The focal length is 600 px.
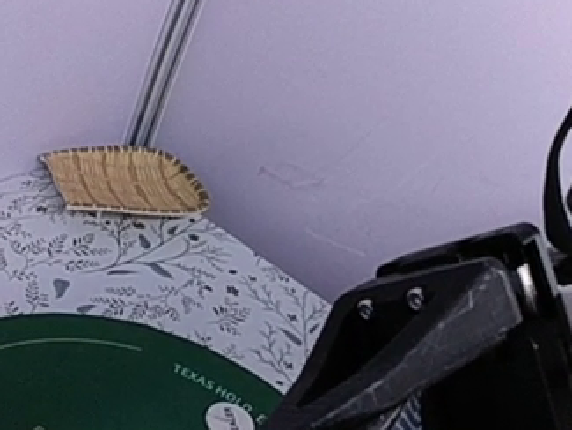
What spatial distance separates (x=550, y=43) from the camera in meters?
0.625

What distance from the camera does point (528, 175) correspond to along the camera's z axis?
67.4cm

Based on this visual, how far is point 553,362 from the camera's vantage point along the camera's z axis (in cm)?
16.2

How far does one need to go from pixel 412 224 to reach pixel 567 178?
0.208 meters

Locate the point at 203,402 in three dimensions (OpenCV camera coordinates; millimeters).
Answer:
(-78, 174, 537)

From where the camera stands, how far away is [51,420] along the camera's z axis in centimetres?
45.0

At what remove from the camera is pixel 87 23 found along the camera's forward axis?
0.697 m

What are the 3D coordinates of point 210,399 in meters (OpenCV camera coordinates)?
(-0.072, 0.173, 0.545)

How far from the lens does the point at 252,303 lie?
0.704m

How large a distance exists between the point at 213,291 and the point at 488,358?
0.547 m

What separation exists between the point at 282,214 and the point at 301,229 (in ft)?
0.119

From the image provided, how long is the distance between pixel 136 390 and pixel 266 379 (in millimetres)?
144

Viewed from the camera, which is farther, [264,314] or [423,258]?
[264,314]

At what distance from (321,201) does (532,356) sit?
659 millimetres

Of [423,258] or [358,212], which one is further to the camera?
[358,212]

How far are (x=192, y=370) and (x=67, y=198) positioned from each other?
274mm

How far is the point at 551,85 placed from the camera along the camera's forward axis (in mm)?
636

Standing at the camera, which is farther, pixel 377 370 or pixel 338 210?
pixel 338 210

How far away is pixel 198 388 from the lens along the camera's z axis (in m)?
0.550

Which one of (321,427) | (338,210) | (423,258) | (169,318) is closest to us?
(321,427)

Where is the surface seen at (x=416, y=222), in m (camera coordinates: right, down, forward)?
(0.167, 0.009, 0.758)

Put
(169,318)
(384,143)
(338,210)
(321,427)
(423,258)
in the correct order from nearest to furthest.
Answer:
(321,427)
(423,258)
(169,318)
(384,143)
(338,210)

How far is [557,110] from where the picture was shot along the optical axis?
0.640 meters
